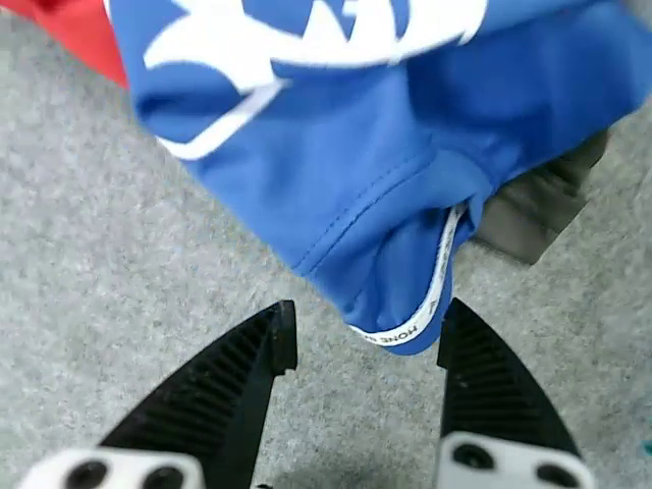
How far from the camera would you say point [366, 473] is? It's roughly 27.8 cm from the lens.
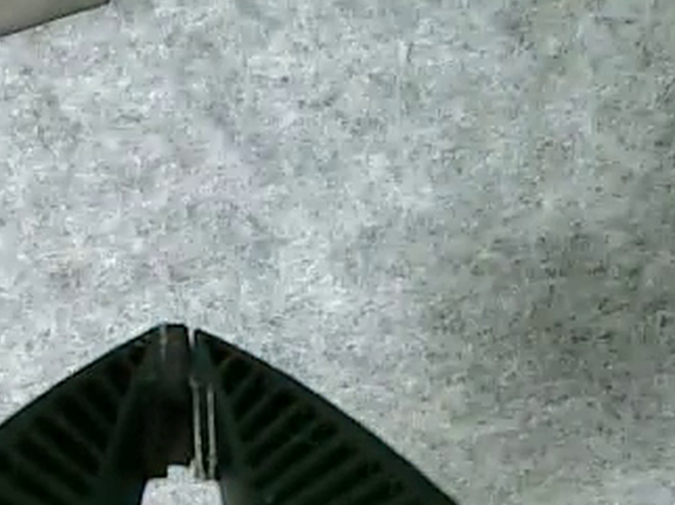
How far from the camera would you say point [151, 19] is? It's roughly 18.2 cm from the lens.
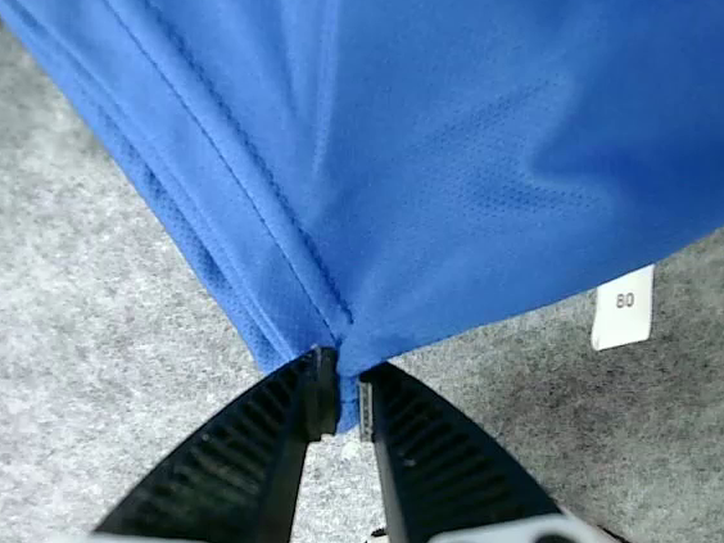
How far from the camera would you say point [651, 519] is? It's roughly 18.8 cm from the lens.
